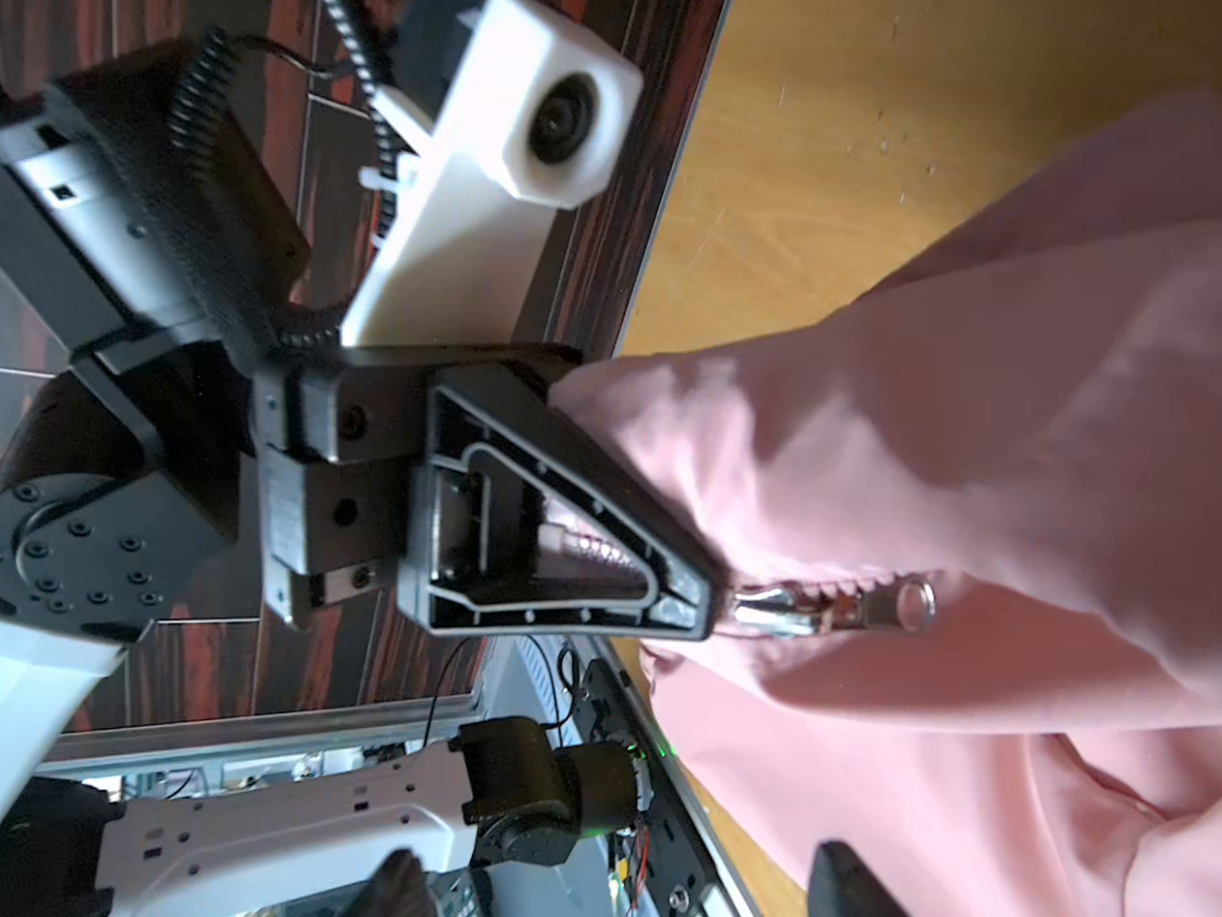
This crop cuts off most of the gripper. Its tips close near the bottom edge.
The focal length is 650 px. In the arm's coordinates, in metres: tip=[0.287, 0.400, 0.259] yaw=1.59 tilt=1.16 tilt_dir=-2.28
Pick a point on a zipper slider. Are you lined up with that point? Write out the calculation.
Zipper slider: pixel (774, 610)
Going straight down, the gripper lands at: (1190, 750)
Gap right in the image ≈ -0.011 m
Gap up in the image ≈ 0.037 m
Image right, in the arm's axes = (cos(yaw), sin(yaw)) = (cos(1.59), sin(1.59)) = (-0.019, 1.000)
Image up, in the arm's axes = (-sin(yaw), cos(yaw)) = (-1.000, -0.019)
Move = gap right × image right + gap up × image up = -0.011 × (-0.019, 1.000) + 0.037 × (-1.000, -0.019) = (-0.037, -0.012) m
New position = tip + move = (0.287, 0.400) + (-0.037, -0.012) = (0.250, 0.388) m
Length of the move = √((-0.037)² + (-0.012)²) = 0.039 m
Lined up (within 0.02 m)? 0.039 ≥ 0.02, so no
